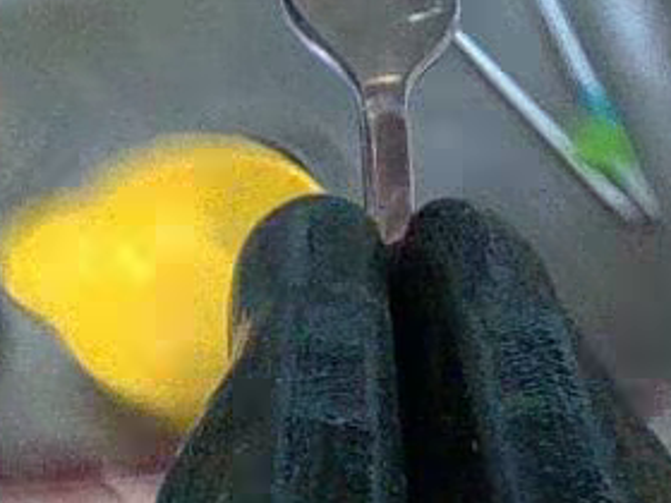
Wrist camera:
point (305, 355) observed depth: 2.8 inches
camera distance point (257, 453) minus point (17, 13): -15.8 inches
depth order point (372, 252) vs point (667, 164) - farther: point (667, 164)
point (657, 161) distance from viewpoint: 16.1 inches
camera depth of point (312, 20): 5.0 inches
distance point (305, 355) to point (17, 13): 17.4 inches
